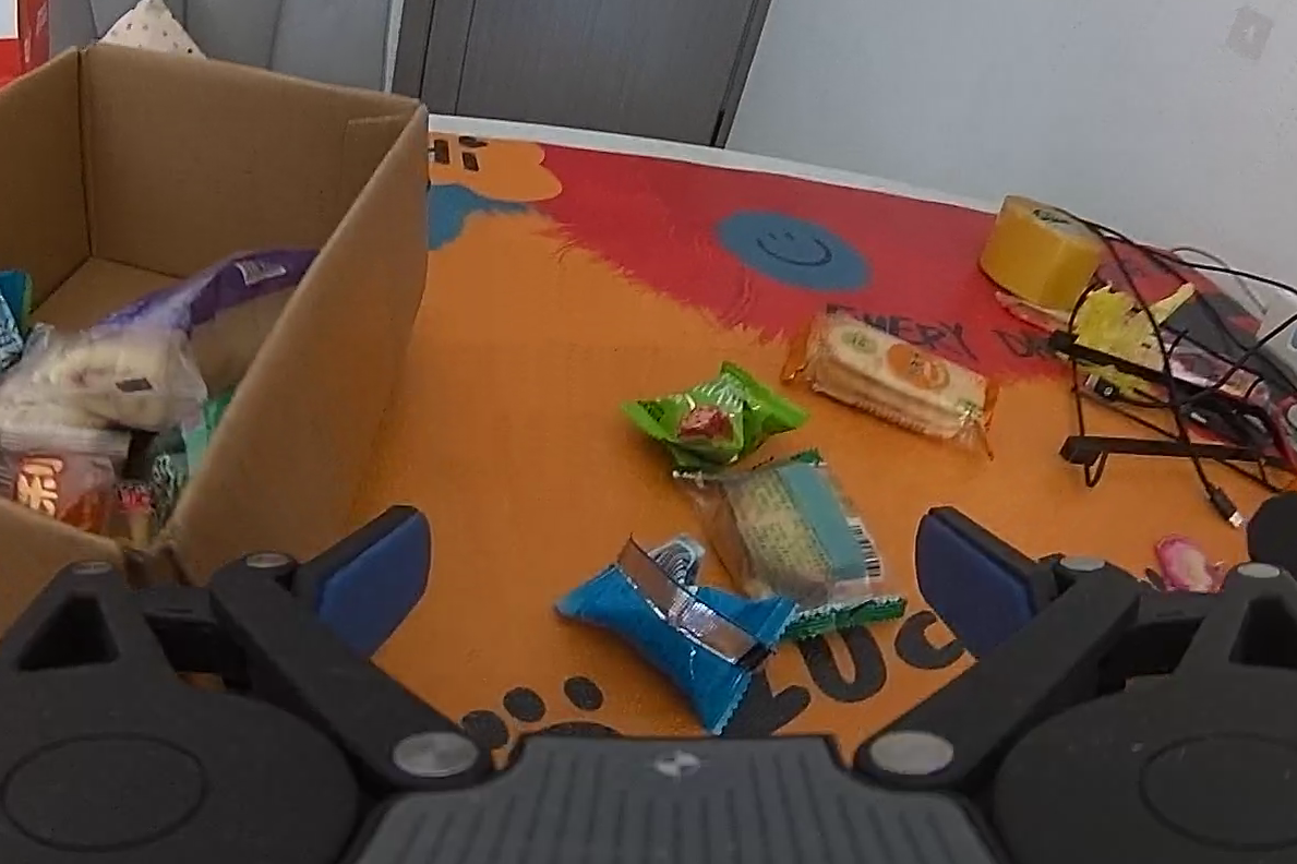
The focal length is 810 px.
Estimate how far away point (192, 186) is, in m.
0.27
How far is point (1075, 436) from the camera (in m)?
0.36
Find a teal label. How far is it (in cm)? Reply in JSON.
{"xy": [793, 531], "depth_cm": 25.8}
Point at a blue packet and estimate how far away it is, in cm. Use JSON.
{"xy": [684, 624], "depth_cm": 21.4}
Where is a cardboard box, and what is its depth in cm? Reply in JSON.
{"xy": [335, 290], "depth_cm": 18.5}
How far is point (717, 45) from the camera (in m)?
1.99
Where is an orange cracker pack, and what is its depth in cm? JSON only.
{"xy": [897, 378], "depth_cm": 34.6}
